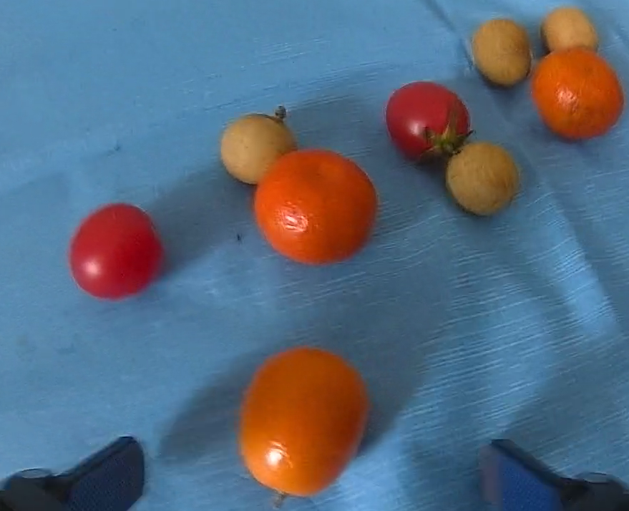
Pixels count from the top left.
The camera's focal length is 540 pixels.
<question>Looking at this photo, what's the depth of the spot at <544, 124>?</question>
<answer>Looks like 19.4 centimeters.</answer>
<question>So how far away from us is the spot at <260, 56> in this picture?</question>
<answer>21.0 centimeters, roughly.</answer>
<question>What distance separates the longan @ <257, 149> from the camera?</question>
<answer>17.3 centimeters or so.</answer>
